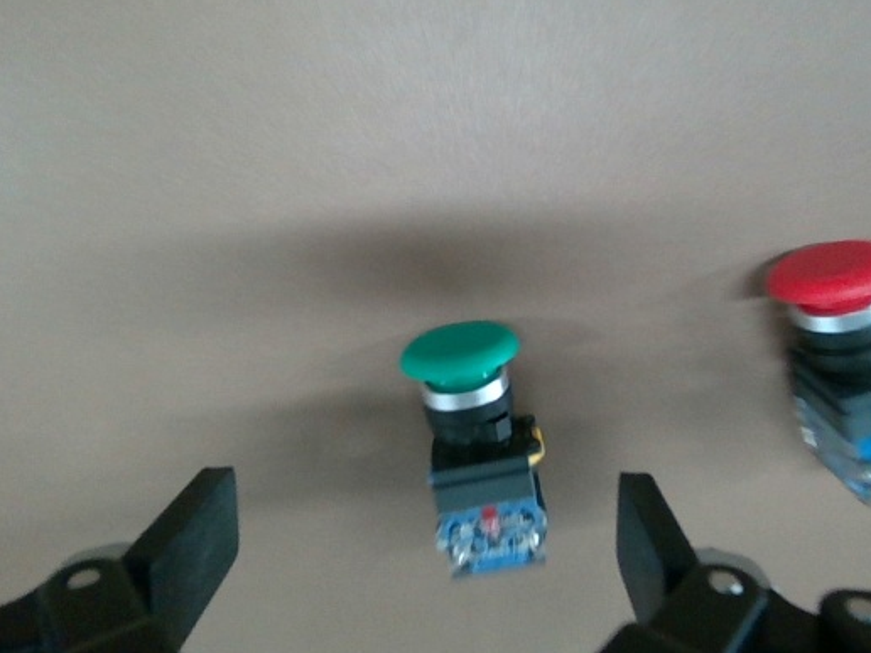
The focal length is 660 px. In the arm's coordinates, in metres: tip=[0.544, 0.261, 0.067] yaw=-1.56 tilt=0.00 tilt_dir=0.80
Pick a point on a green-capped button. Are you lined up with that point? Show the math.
Green-capped button: at (456, 358)
Spot straight below the gripper: (442, 420)
Gap right in the image ≈ 0.004 m
Gap up in the image ≈ 0.021 m
Image right, in the arm's axes = (cos(yaw), sin(yaw)) = (cos(-1.56), sin(-1.56)) = (0.011, -1.000)
Image up, in the arm's axes = (-sin(yaw), cos(yaw)) = (1.000, 0.011)
Move = gap right × image right + gap up × image up = 0.004 × (0.011, -1.000) + 0.021 × (1.000, 0.011) = (0.021, -0.004) m
Goal = tip + move = (0.544, 0.261) + (0.021, -0.004) = (0.565, 0.257) m
Length of the move = √(0.021² + (-0.004)²) = 0.021 m
Lined up (within 0.02 m)? 0.021 ≥ 0.02, so no
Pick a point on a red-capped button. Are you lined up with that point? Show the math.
Red-capped button: at (834, 275)
Spot straight below the gripper: (442, 420)
Gap right in the image ≈ 0.123 m
Gap up in the image ≈ 0.047 m
Image right, in the arm's axes = (cos(yaw), sin(yaw)) = (cos(-1.56), sin(-1.56)) = (0.011, -1.000)
Image up, in the arm's axes = (-sin(yaw), cos(yaw)) = (1.000, 0.011)
Move = gap right × image right + gap up × image up = 0.123 × (0.011, -1.000) + 0.047 × (1.000, 0.011) = (0.048, -0.122) m
Goal = tip + move = (0.544, 0.261) + (0.048, -0.122) = (0.592, 0.139) m
Length of the move = √(0.048² + (-0.122)²) = 0.131 m
Lined up (within 0.02 m)? 0.131 ≥ 0.02, so no
